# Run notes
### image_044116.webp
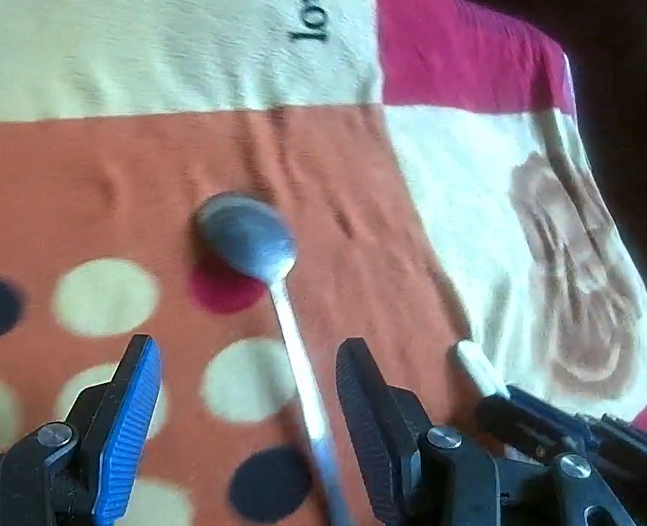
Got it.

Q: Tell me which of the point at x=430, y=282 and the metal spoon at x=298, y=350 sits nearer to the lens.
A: The metal spoon at x=298, y=350.
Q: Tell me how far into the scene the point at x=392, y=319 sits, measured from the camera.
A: About 0.213 meters.
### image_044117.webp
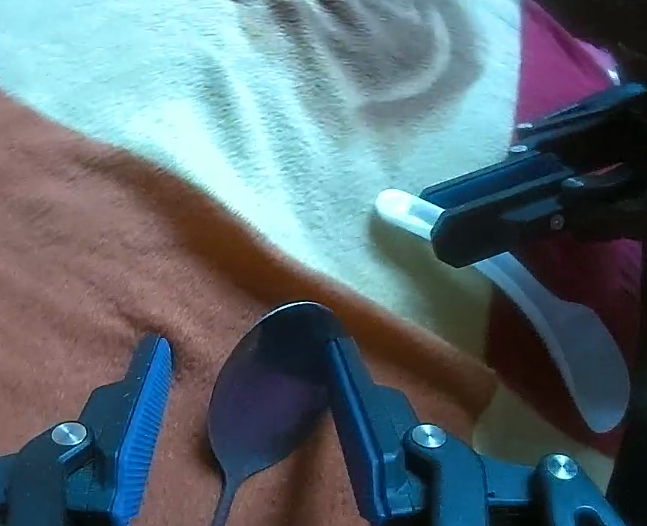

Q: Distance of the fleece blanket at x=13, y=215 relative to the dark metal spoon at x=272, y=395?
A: About 0.093 meters.
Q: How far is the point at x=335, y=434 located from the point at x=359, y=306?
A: About 0.039 meters.
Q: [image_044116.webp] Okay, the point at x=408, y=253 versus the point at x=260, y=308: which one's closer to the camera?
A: The point at x=260, y=308.
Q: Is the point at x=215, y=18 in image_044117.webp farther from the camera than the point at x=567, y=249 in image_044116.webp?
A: No.
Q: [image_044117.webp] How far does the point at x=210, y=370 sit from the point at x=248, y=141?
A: About 0.075 meters.
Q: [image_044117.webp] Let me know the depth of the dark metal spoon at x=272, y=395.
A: About 0.120 meters.
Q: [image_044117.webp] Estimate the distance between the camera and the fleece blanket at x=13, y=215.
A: About 0.115 meters.
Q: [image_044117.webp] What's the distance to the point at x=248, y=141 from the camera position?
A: About 0.148 meters.
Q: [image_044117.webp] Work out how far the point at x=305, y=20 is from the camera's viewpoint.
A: About 0.175 meters.
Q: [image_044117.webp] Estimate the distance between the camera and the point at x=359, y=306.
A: About 0.137 meters.
